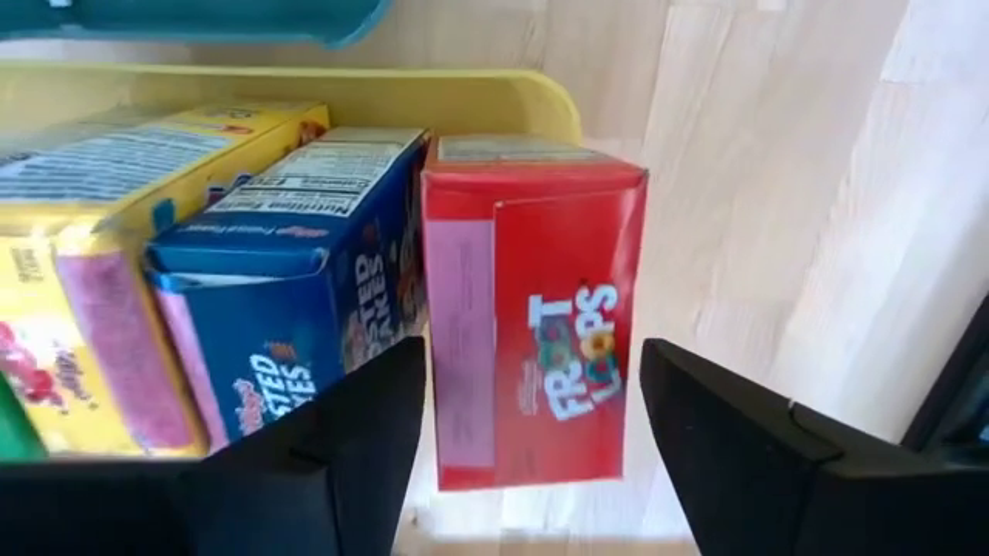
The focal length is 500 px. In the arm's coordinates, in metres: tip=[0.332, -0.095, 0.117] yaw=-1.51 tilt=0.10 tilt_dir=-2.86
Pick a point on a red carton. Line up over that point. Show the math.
Red carton: pixel (532, 309)
Spot straight below the gripper: (540, 361)
Error right in the picture ≈ -0.002 m
Error up in the picture ≈ 0.014 m
Picture right, in the arm's axes = (cos(yaw), sin(yaw)) = (cos(-1.51), sin(-1.51)) = (0.061, -0.998)
Picture up, in the arm's axes = (-sin(yaw), cos(yaw)) = (0.998, 0.061)
Move = error right × picture right + error up × picture up = -0.002 × (0.061, -0.998) + 0.014 × (0.998, 0.061) = (0.014, 0.003) m
Target = tip + move = (0.332, -0.095) + (0.014, 0.003) = (0.346, -0.092) m
Distance to move = √(0.014² + 0.003²) = 0.014 m
Already lined up (within 0.02 m)? 0.014 < 0.02, so yes
